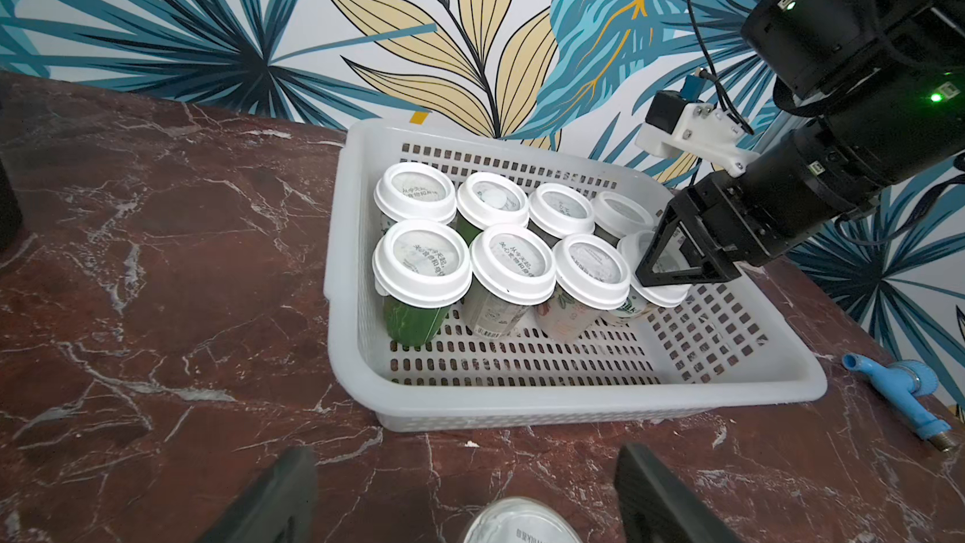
Which of these is nearer to the robot's fingertips: the pale perforated basket near column 571, row 406 or the yogurt cup near column 633, row 250?
The pale perforated basket

